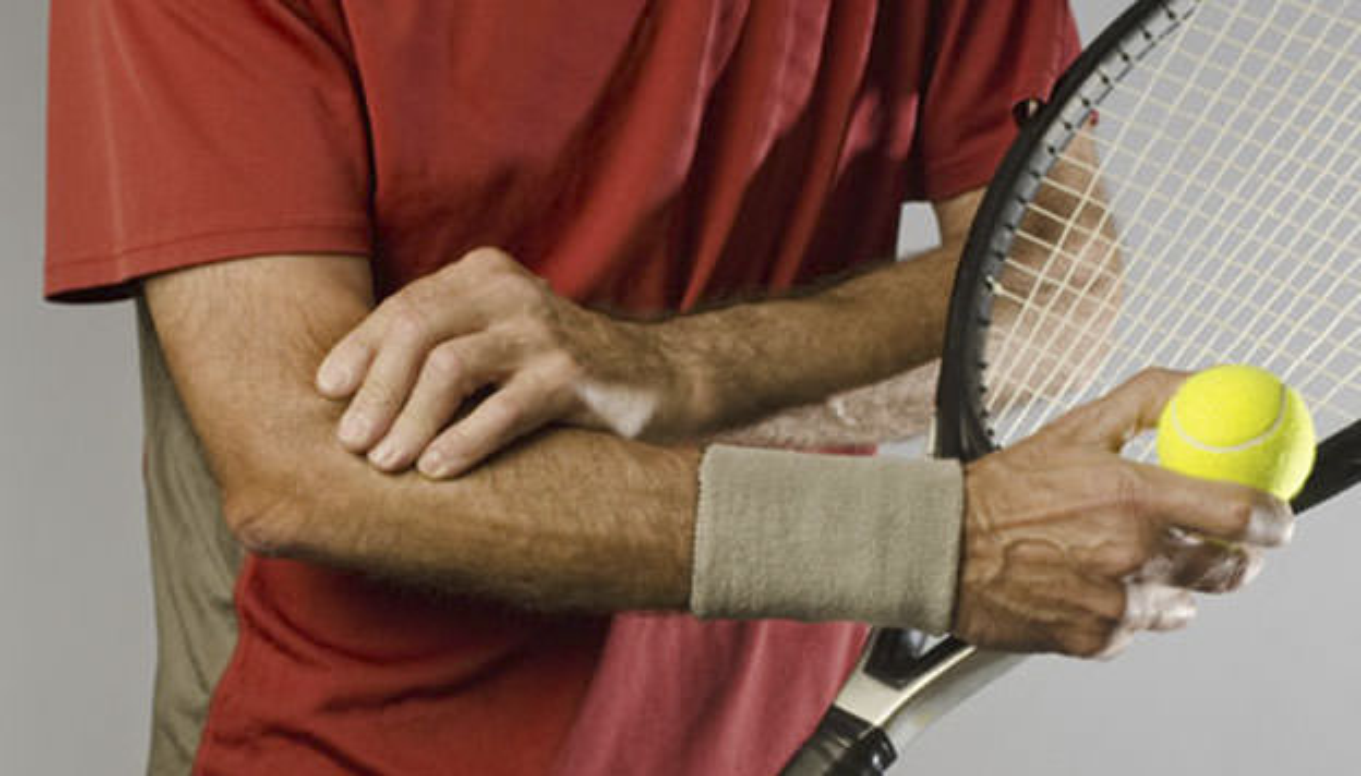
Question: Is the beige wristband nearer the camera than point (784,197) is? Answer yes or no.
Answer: Yes.

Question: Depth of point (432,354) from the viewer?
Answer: Around 1130 millimetres.

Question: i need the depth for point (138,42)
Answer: Around 1161 millimetres.

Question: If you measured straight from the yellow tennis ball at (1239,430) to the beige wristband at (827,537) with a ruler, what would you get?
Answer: Around 179 millimetres.

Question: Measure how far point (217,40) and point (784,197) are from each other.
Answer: Around 329 millimetres.

